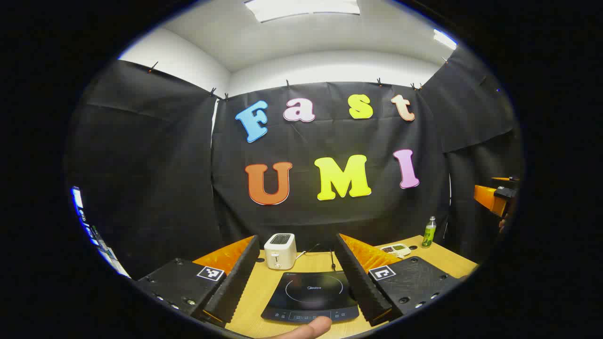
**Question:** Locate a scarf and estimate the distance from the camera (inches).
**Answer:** I'd need a view that shows the scarf, and this one doesn't.

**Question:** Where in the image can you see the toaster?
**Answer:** 280,251

